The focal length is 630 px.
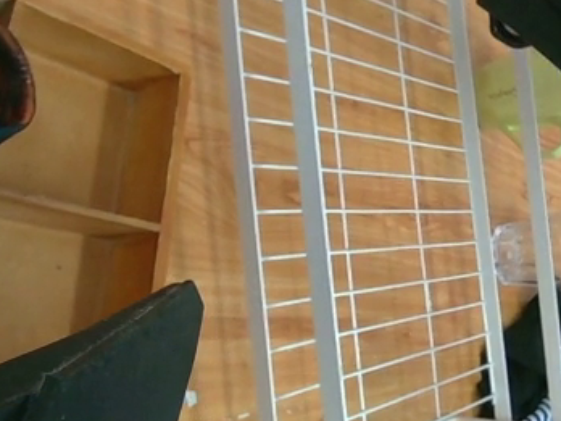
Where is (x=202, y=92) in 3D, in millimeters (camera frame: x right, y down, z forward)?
(-47, -72, 404)

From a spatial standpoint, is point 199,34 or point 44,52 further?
point 199,34

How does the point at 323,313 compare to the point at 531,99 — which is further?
the point at 531,99

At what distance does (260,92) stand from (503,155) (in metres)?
0.352

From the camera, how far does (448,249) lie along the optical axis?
57.4 cm

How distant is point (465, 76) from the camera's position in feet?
1.744

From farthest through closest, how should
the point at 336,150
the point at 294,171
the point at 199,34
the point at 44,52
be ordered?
the point at 336,150
the point at 294,171
the point at 199,34
the point at 44,52

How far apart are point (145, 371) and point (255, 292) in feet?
0.732

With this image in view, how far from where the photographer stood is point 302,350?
1.419ft

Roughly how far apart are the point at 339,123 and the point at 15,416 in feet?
1.394

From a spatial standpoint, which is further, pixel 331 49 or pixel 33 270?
pixel 331 49

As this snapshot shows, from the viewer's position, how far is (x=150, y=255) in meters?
0.317

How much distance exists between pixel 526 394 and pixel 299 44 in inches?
17.04

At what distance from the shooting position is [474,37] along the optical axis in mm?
653

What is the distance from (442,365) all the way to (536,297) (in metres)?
0.187

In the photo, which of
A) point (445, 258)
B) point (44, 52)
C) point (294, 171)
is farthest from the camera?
point (445, 258)

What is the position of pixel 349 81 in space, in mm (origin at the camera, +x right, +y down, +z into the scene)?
(55, -103, 503)

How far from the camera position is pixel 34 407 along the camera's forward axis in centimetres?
8.6

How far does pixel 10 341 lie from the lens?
307 mm

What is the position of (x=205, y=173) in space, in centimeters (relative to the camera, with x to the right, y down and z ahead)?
(-4.4, -2.2, 39.7)

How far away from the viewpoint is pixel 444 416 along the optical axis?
51.0cm

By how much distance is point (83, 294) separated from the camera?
13.08 inches

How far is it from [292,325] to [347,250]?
7.7 cm
